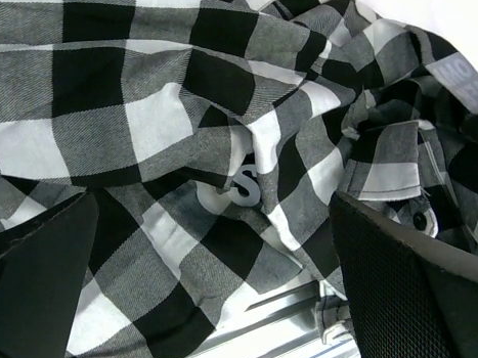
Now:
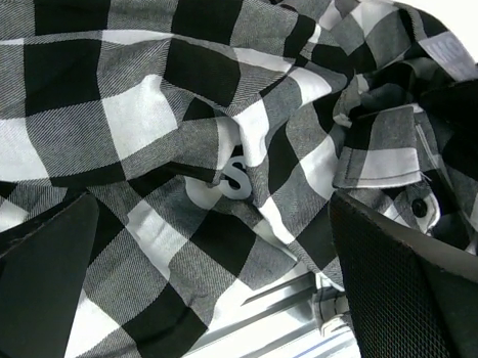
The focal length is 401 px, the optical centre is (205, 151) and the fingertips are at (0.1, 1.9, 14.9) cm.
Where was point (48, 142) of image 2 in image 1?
[72, 143]
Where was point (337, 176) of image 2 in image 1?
[340, 188]
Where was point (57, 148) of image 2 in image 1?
[80, 149]
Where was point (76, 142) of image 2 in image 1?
[97, 144]
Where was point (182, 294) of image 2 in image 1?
[192, 294]
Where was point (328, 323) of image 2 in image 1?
[329, 329]
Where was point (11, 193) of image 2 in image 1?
[32, 191]
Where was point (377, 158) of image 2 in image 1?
[380, 172]
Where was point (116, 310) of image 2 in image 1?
[128, 306]
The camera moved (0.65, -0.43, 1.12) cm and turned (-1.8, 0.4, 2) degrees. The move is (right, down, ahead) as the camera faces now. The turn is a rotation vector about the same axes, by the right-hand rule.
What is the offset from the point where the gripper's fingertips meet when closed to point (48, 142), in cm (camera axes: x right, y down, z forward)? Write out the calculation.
In image 1: (72, 143)
Lens distortion: small
Corrected for the turn = (72, 143) rotated by (1.8, -0.4, -2) degrees = (68, 135)
Shift in x = 68 - 48 = 20 px
Pixels from centre = 68 - 205 = -137 px
Depth = (focal length * move right - pixels from centre * move ahead) / shift = (401 * 0.65 - (-137) * 1.12) / 20 = (260.65 - (-153.44)) / 20 = 414.09 / 20 = 20.7 cm
Right of the camera = (x - centre x) * depth / focal length = (48 - 205) * 20.7 / 401 = -8.1 cm
Down from the camera = (y - centre y) * depth / focal length = (142 - 151) * 20.7 / 401 = -0.5 cm
Offset = (right, down, depth) - fingertips = (-8.1, -0.5, 20.7) - (0.1, 1.9, 14.9) = (-8.2, -2.4, 5.8) cm
Between the fingers? no
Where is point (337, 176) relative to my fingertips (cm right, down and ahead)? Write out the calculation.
In image 1: (340, 188)
Lens distortion: small
Corrected for the turn = (340, 188) rotated by (1.8, -0.4, -2) degrees = (338, 171)
Shift in y = 171 - 176 = -5 px, too small to triangulate
Depth by eye ≈ 28.1 cm
Right of the camera = (x - centre x) * depth / focal length = (337 - 205) * 28.1 / 401 = 9.2 cm
Down from the camera = (y - centre y) * depth / focal length = (176 - 151) * 28.1 / 401 = 1.8 cm
Offset = (right, down, depth) - fingertips = (9.2, 1.8, 28.1) - (0.1, 1.9, 14.9) = (9.1, -0.1, 13.2) cm
Between the fingers? no
